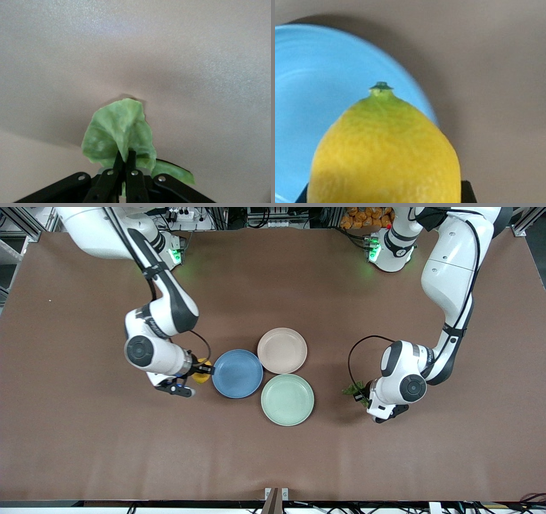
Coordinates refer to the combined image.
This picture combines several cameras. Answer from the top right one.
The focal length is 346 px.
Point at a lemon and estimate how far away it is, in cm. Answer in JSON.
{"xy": [384, 188], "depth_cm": 11.9}
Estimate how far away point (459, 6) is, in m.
0.24
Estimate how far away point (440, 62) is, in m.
0.26
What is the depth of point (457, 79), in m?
0.26
